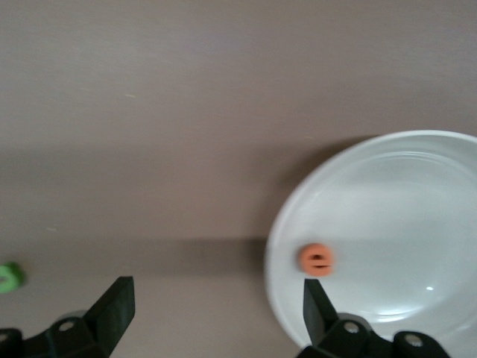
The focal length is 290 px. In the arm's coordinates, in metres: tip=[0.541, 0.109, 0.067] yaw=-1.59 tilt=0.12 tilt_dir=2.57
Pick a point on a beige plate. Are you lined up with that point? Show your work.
Beige plate: pixel (402, 224)
Where the gripper would land: (231, 234)
Offset right in the image ≈ 0.132 m
Offset up in the image ≈ 0.014 m
Image right, in the arm's axes = (cos(yaw), sin(yaw)) = (cos(-1.59), sin(-1.59)) = (-0.019, -1.000)
Image up, in the arm's axes = (-sin(yaw), cos(yaw)) = (1.000, -0.019)
Move = offset right × image right + offset up × image up = 0.132 × (-0.019, -1.000) + 0.014 × (1.000, -0.019) = (0.011, -0.132) m
New position = tip + move = (0.541, 0.109) + (0.011, -0.132) = (0.552, -0.023) m
Length of the move = √(0.011² + (-0.132)²) = 0.132 m
Lined up (within 0.02 m)? 0.132 ≥ 0.02, so no
